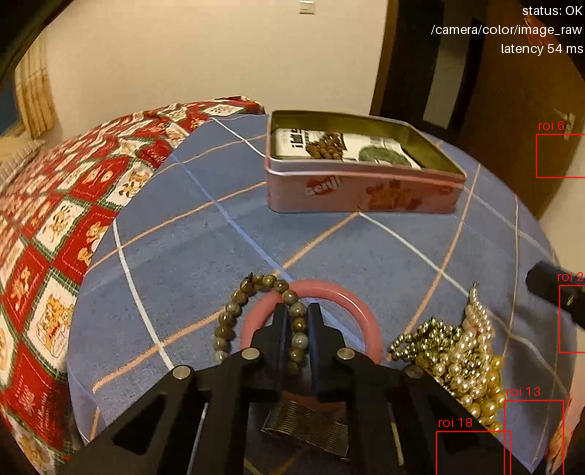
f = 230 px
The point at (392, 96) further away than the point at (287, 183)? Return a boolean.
true
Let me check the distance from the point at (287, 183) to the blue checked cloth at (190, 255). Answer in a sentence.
In the real scene, the point at (287, 183) and the blue checked cloth at (190, 255) are separated by 88 millimetres, point to point.
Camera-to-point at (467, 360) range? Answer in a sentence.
The point at (467, 360) lies at roughly 79 millimetres from the camera.
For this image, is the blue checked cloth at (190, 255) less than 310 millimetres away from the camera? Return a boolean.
true
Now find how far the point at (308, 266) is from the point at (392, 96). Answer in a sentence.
The real-world distance between the point at (392, 96) and the point at (308, 266) is approximately 3086 millimetres.
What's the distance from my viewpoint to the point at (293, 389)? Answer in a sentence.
The photo places the point at (293, 389) at a depth of 98 millimetres.
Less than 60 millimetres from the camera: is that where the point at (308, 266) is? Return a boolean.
false
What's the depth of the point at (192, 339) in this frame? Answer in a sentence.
Along the camera's viewing axis, the point at (192, 339) is 108 millimetres out.
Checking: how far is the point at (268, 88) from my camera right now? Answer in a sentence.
The z-distance from the camera to the point at (268, 88) is 1114 millimetres.
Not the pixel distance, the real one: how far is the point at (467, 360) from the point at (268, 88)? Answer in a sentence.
Measured in 3D, the distance from the point at (467, 360) to the point at (268, 88) is 1503 millimetres.
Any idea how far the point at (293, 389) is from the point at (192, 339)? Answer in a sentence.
In the real scene, the point at (293, 389) and the point at (192, 339) are separated by 60 millimetres, point to point.
